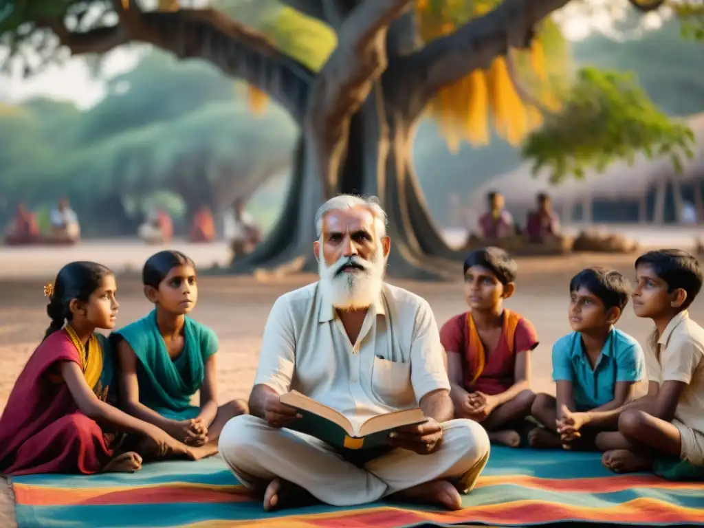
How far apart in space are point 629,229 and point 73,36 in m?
20.9

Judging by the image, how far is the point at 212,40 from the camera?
1352 cm

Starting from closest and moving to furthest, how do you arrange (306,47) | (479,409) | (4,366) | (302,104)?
(479,409) → (4,366) → (302,104) → (306,47)

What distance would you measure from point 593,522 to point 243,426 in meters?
1.25

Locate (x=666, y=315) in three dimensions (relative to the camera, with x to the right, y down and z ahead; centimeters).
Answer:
(129, 21, 395)

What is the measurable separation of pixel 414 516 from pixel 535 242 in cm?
1415

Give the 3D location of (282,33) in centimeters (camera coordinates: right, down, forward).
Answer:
(-169, -557, 2325)

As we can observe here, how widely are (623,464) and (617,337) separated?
2.16ft

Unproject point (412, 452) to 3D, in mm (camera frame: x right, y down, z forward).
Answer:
(219, 685, 3506)

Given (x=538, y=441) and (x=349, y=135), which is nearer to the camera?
(x=538, y=441)

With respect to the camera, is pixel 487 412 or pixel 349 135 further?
pixel 349 135

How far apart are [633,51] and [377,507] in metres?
41.7

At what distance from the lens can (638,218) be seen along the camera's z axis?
103 ft

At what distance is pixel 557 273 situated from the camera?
45.3ft

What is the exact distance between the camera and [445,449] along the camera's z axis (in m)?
3.46

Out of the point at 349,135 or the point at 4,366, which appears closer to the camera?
the point at 4,366

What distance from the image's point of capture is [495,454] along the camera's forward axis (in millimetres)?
4352

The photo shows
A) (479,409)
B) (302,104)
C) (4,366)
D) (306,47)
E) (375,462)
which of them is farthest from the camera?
(306,47)

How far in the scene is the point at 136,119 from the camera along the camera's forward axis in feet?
127

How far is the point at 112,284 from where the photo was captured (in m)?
4.07

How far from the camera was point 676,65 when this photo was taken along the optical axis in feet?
133

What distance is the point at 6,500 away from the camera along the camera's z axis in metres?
3.54

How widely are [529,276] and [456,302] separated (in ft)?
11.6
